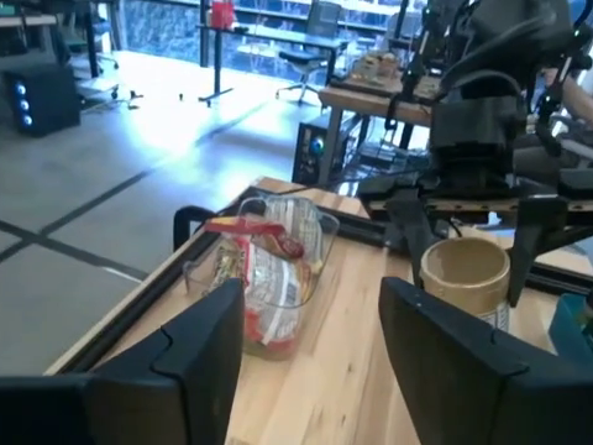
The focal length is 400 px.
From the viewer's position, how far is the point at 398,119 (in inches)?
75.38

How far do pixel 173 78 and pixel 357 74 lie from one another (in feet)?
11.19

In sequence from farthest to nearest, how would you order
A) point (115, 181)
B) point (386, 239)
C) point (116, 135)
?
point (116, 135) → point (115, 181) → point (386, 239)

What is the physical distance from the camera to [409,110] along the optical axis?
187.4 cm

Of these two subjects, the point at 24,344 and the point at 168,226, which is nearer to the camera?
the point at 24,344

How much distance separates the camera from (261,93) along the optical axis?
16.861 ft

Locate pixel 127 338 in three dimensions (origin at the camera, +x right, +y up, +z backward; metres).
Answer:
(-0.229, -0.157, -0.531)

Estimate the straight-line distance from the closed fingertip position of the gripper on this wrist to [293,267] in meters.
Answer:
0.47

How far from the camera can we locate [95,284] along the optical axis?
6.020ft

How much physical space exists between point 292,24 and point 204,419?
5.18 meters

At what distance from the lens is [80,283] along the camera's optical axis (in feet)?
6.01

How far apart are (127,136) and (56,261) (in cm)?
181.0

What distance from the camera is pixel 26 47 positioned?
3254 millimetres

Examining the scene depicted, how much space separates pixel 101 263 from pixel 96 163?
1.27 meters

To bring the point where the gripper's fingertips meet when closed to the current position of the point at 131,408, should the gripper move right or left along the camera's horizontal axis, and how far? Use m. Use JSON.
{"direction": "left", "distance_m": 0.023}

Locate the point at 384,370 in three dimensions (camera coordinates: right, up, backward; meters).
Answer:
(0.119, -0.200, -0.543)

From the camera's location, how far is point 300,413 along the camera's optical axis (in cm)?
47.0

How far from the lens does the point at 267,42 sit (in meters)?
4.89

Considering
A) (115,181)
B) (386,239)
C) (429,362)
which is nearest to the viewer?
(429,362)

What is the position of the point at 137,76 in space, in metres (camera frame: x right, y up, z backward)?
(-1.968, 1.811, -4.876)

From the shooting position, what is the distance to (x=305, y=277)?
59.4 cm

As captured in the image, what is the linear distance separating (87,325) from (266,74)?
424.5cm

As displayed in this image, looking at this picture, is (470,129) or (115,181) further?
(115,181)

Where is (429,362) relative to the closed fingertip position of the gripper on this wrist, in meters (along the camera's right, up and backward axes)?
(0.020, -0.008, 0.030)

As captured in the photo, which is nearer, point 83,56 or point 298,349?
point 298,349

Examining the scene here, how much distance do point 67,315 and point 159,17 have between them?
15.051ft

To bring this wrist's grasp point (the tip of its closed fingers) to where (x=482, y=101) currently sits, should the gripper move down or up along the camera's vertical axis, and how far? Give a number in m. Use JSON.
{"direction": "up", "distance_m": 0.102}
